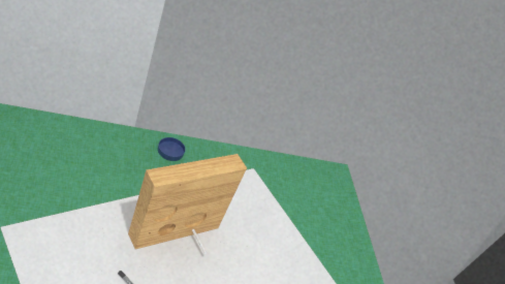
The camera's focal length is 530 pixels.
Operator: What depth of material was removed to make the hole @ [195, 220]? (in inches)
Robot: About 0.3 in
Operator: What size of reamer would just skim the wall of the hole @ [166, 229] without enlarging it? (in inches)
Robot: About 1.5 in
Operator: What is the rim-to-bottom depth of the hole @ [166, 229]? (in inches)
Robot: About 0.4 in
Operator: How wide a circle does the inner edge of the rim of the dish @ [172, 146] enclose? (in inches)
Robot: About 2.4 in
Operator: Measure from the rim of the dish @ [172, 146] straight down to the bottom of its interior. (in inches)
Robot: About 0.4 in
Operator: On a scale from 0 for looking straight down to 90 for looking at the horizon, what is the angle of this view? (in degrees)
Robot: About 51°
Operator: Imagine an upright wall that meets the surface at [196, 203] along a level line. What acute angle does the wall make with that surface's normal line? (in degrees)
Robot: About 90°
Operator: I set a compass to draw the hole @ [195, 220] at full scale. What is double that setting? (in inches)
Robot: About 1.9 in
